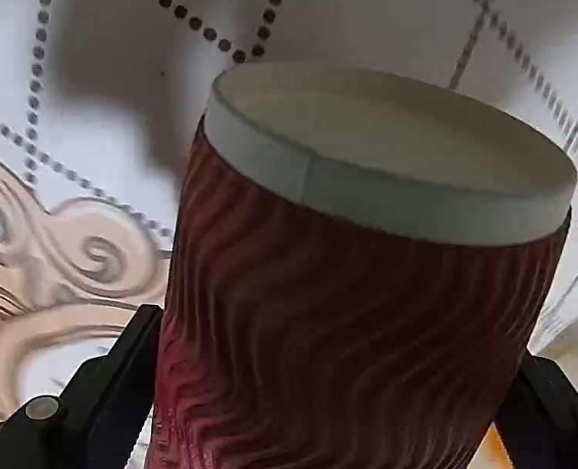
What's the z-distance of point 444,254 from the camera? 6.5 centimetres
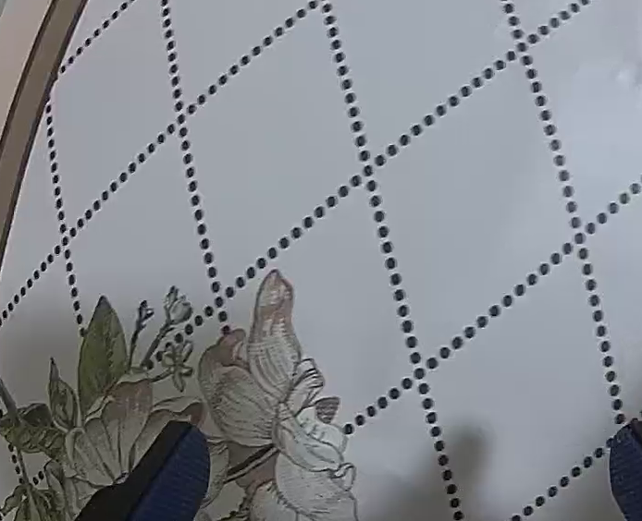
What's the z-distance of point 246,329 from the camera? 24.5 centimetres
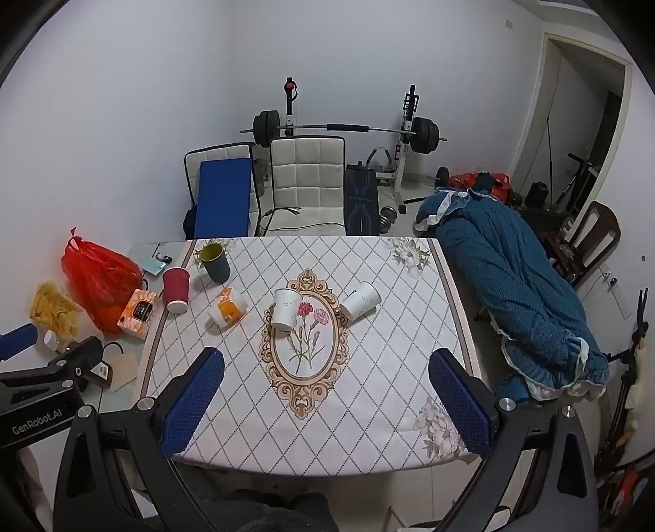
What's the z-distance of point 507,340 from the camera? 103.6 centimetres
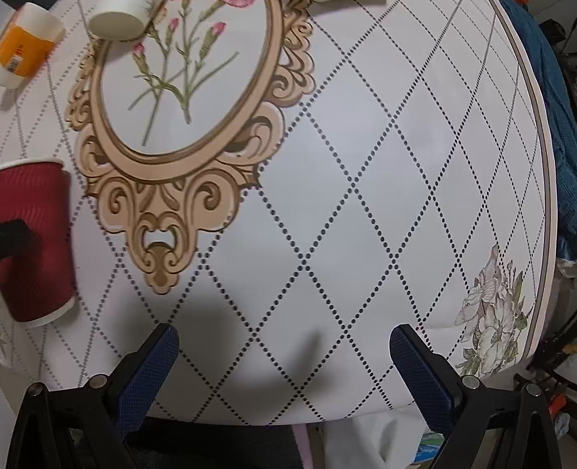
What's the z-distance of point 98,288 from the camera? 18.2 centimetres
